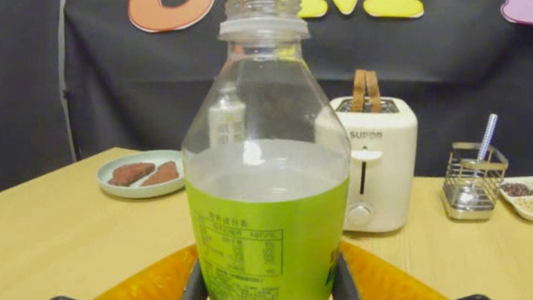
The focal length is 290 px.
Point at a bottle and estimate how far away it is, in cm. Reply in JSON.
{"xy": [266, 170], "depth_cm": 9.3}
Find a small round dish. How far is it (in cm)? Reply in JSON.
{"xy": [157, 157], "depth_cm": 62.9}
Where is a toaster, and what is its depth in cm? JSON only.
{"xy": [384, 132], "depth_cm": 33.5}
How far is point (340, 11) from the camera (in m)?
0.601
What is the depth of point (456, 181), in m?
0.381
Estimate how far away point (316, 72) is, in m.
0.639
